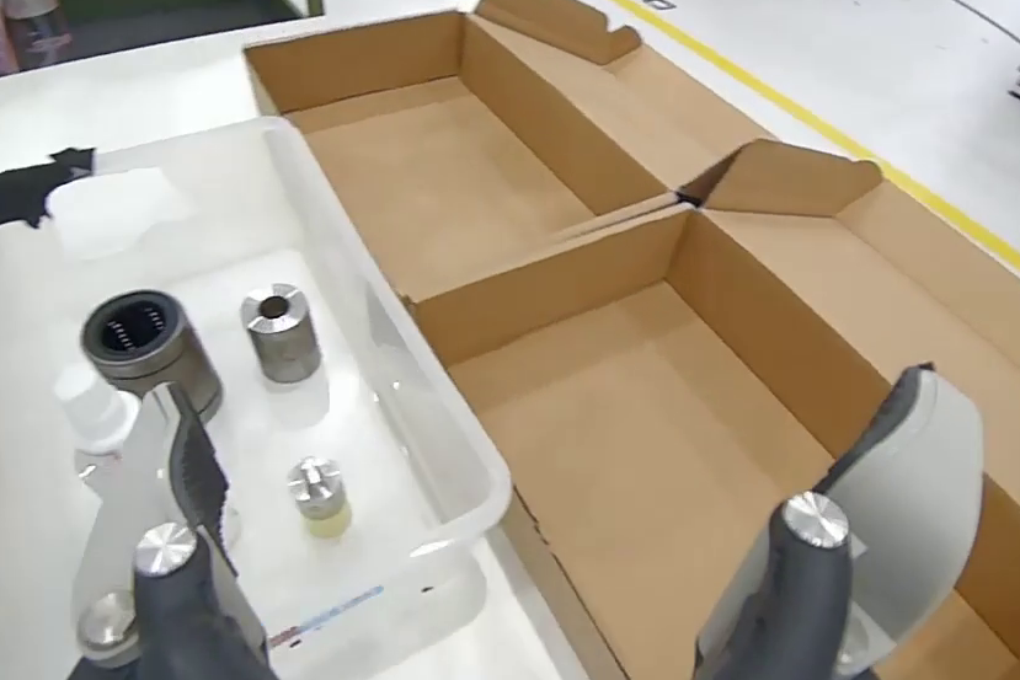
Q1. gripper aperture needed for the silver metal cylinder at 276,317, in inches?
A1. about 1.4 in

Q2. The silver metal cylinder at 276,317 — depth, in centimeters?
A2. about 35.3 cm

